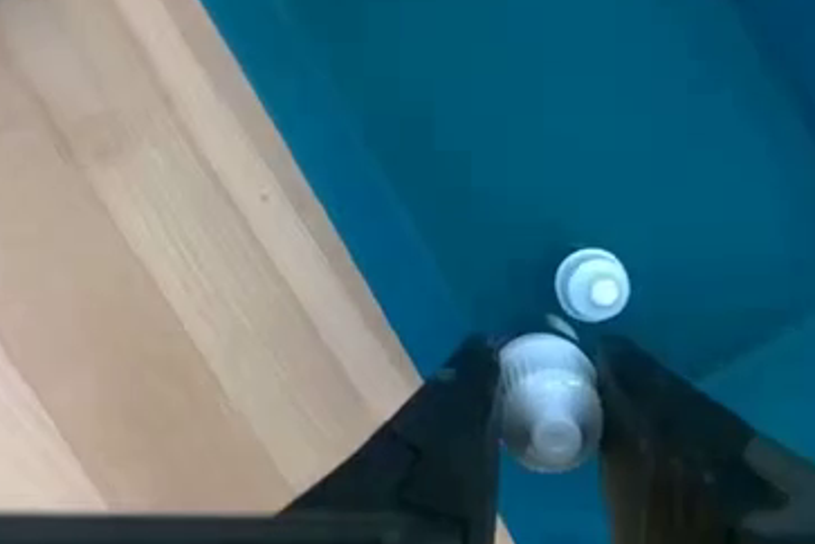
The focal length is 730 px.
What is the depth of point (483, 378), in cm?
8.8
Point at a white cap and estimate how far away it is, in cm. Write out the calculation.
Location: (593, 286)
Endpoints: (575, 251), (608, 318)
Apparent span = √((608 − 575)² + (318 − 251)²) = 75 px
Actual span ≈ 1.8 cm
Distance from the camera = focal length × actual span / apparent span = 730 × 1.8 / 75 = 17.5 cm
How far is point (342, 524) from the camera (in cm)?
3.6
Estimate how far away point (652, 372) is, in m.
0.091
